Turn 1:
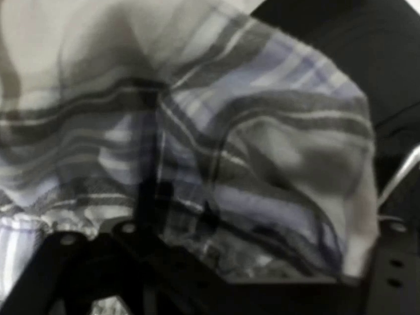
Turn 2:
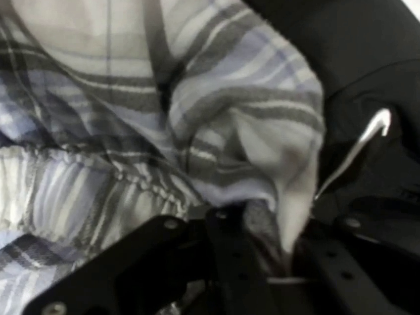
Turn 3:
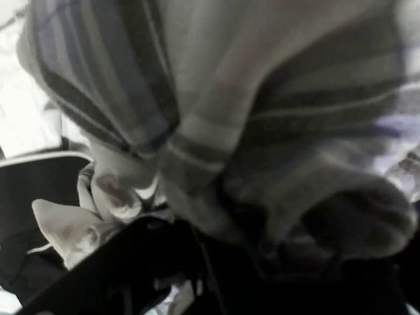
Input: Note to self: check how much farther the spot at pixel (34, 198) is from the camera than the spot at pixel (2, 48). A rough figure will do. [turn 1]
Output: 2 cm
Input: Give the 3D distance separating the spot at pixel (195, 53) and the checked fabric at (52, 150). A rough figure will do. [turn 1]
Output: 7 cm
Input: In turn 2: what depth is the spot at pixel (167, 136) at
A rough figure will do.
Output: 16 cm
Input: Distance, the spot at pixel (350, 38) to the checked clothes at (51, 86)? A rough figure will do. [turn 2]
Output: 15 cm
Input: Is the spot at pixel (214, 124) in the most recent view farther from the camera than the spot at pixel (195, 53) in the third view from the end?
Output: no
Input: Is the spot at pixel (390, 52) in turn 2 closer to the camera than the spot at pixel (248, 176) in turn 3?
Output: no
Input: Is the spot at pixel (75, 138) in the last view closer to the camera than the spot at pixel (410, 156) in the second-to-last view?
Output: no
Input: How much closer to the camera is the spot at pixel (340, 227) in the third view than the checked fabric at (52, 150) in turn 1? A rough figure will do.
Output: 5 cm
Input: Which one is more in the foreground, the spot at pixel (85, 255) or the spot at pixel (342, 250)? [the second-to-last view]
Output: the spot at pixel (342, 250)
